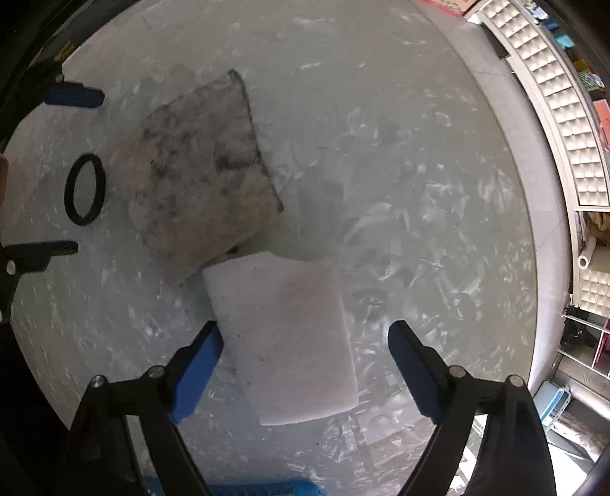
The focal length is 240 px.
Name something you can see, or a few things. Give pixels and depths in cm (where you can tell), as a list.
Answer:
- white foam block (284,336): 8.4 cm
- ring (85,187)

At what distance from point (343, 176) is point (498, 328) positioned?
12.9 centimetres

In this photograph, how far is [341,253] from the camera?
88 mm

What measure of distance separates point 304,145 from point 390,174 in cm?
3.6

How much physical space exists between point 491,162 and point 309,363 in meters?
0.137

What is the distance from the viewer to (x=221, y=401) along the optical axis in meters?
0.093

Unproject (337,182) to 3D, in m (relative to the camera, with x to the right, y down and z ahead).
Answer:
(0.012, -0.030, 0.085)

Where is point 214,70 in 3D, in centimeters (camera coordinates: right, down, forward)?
(-4.1, -8.6, 7.3)

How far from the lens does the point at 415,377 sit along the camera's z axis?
66 millimetres

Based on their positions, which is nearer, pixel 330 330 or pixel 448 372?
pixel 448 372

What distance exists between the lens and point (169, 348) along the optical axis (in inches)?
3.36

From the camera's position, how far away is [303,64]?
0.251ft

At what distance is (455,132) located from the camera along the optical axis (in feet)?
0.282

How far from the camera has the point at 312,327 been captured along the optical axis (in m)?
0.085

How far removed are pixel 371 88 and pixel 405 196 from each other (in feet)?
0.171

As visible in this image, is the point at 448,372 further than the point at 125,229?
No

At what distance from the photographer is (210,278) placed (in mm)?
83
